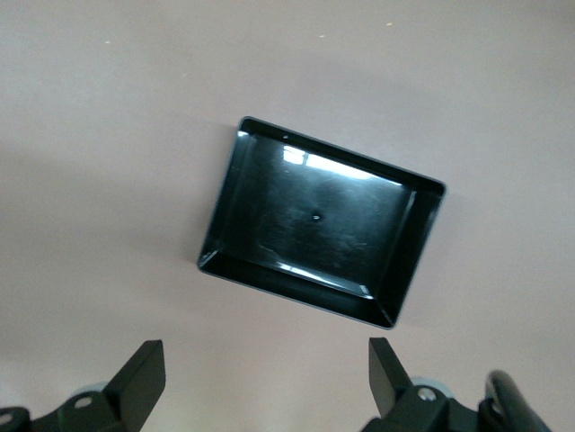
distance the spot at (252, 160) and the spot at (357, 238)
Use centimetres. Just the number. 22.8
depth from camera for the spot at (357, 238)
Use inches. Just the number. 24.2
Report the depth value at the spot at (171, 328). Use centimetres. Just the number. 63.3
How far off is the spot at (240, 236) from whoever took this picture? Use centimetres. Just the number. 61.2
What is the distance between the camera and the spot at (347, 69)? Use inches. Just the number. 22.7
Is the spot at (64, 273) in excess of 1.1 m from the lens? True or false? False.
